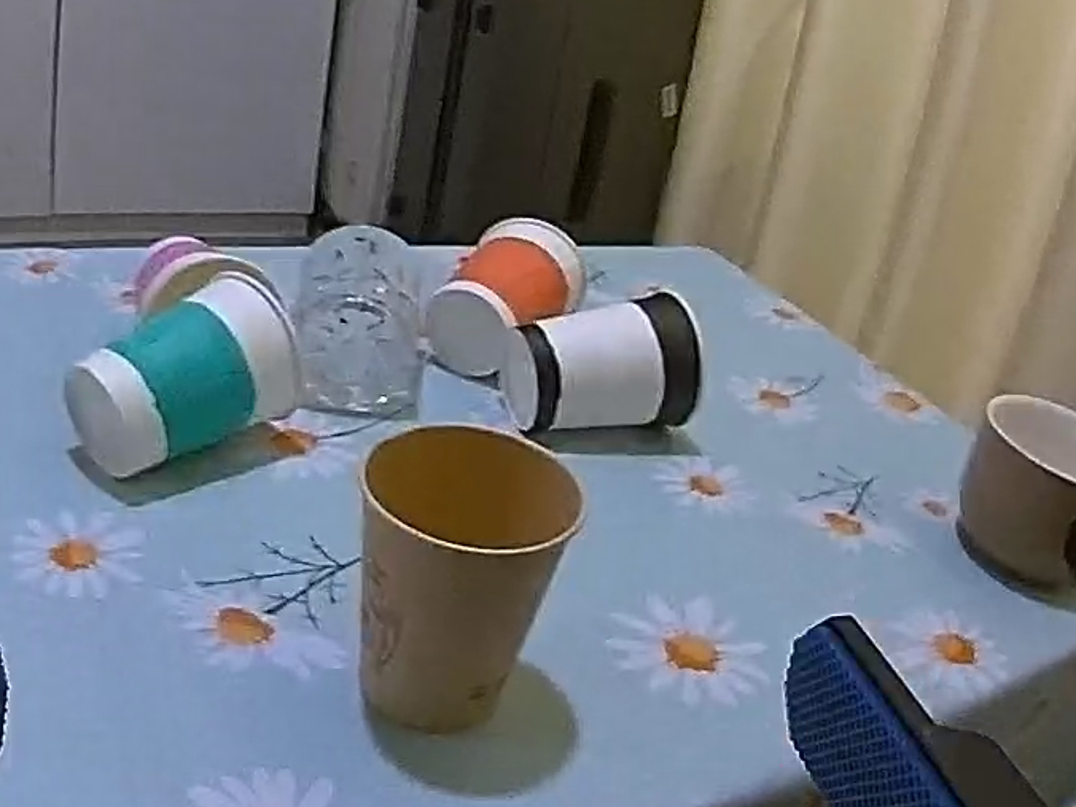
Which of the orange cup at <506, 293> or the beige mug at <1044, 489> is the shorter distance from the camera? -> the beige mug
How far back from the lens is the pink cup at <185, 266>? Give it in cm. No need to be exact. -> approximately 46 centimetres
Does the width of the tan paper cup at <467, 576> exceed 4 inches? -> no
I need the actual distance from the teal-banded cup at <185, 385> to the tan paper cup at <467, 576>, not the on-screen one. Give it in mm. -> approximately 179 millimetres
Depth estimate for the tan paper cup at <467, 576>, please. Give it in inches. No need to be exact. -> approximately 11 inches
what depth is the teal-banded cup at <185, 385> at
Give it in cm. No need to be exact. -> approximately 41 centimetres
